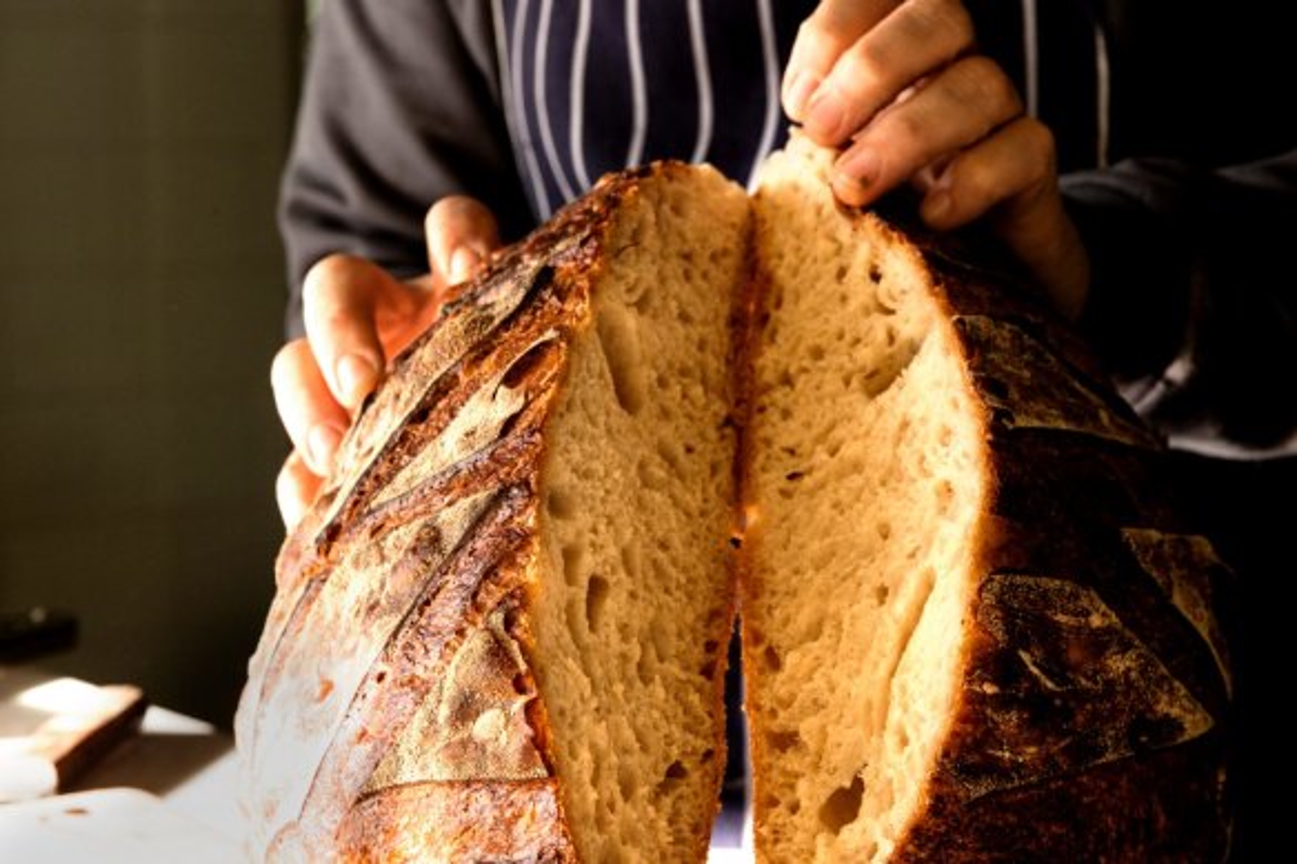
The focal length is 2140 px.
### The sourdough loaf @ (x=842, y=516) less wide than 530 mm? (yes/no)
Yes.

### i need the depth for the sourdough loaf @ (x=842, y=516)
(in mm)
605

